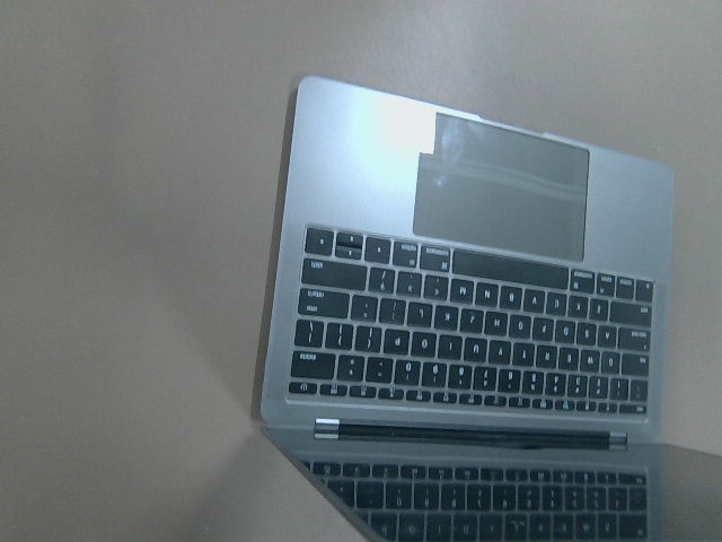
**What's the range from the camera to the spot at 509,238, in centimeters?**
36.9 centimeters.

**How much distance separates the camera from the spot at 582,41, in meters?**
0.405 meters.

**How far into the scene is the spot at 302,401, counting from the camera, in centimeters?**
31.8 centimeters.

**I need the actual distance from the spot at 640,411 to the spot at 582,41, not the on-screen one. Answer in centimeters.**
28.7 centimeters.

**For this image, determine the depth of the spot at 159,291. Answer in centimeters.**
30.4 centimeters.

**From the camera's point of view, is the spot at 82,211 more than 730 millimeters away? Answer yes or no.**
No.

